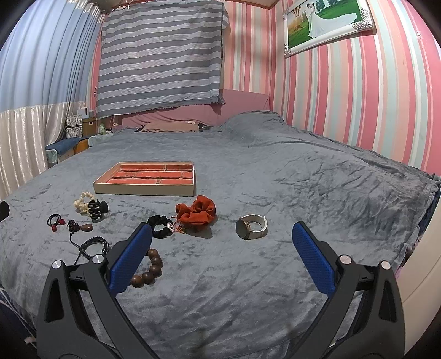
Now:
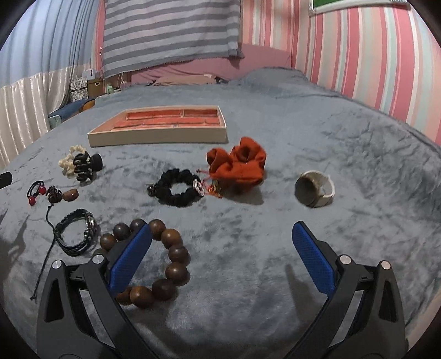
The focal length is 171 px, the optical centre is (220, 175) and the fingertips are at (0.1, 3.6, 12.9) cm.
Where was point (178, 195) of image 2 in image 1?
[158, 231]
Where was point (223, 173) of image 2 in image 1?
[184, 218]
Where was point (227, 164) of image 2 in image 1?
[187, 213]
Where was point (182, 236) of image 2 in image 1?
[159, 253]
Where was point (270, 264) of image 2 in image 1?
[207, 270]
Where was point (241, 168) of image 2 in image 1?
[195, 216]
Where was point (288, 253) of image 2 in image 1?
[220, 265]
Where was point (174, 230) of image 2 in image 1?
[155, 249]
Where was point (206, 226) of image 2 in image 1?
[173, 249]
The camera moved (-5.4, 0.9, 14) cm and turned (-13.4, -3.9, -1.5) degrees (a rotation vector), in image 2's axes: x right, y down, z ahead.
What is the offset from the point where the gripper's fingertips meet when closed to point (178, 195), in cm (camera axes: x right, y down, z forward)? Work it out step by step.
Match in image 1: (158, 231)
Lens distortion: small
Without the rotation = (158, 231) rotated by (13.4, 3.9, 1.5) degrees = (173, 187)
Shift in y = 187 - 195 = -8 px, too small to triangulate
Depth by eye ≈ 20.6 cm
Right of the camera = (x - centre x) · depth / focal length = (178 - 220) · 20.6 / 171 = -5.1 cm
Down from the camera = (y - centre y) · depth / focal length = (195 - 175) · 20.6 / 171 = 2.4 cm
From the fingertips = (right, down, depth) - fingertips = (-5.1, 2.4, 20.6) - (0.1, 3.6, 12.9) = (-5.2, -1.2, 7.7) cm
Would the fingertips close on that exact spot? no
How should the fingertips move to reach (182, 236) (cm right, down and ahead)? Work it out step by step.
Match in image 1: (159, 253)
Lens distortion: too large to triangulate
Depth by eye ≈ 16.6 cm
Right of the camera ≈ -3.9 cm
Down from the camera ≈ 6.3 cm
From the fingertips = (right, down, depth) - fingertips = (-3.9, 6.3, 16.6) - (0.1, 3.6, 12.9) = (-4.0, 2.7, 3.7) cm
Would the fingertips close on that exact spot? no
